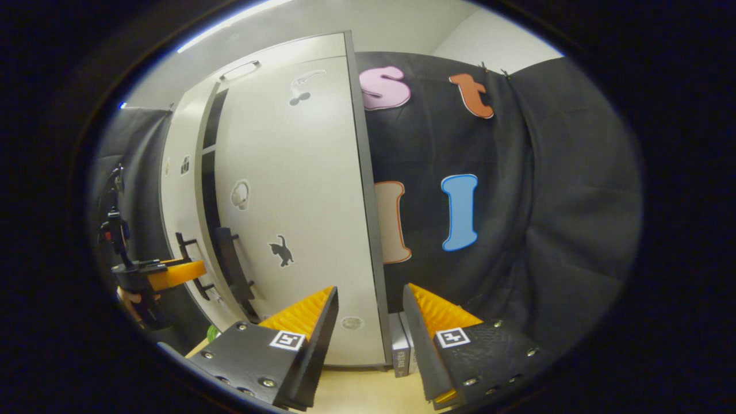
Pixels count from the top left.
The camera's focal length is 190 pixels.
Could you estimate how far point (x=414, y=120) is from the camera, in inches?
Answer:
Around 20.6in
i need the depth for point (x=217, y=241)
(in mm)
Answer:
Around 206mm
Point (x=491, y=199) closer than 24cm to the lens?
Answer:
No
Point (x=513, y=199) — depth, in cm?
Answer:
Around 57.9cm
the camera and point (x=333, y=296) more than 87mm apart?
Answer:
Yes
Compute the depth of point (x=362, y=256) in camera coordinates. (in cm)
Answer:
Around 26.1cm
